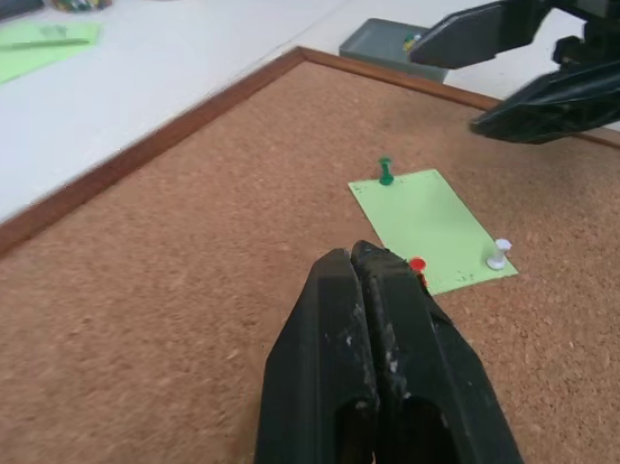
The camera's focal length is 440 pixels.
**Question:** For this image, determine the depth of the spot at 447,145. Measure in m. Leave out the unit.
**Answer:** 0.253

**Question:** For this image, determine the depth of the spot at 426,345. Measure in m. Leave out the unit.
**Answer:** 0.063

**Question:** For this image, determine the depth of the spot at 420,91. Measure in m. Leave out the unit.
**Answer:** 0.304

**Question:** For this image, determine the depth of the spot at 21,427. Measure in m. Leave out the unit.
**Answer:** 0.133

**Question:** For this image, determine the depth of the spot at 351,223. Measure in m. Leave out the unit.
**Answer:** 0.203

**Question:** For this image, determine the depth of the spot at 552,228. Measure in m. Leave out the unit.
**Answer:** 0.204

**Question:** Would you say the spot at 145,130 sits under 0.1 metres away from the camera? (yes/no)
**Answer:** no

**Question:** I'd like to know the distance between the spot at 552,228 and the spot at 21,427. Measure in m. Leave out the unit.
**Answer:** 0.221

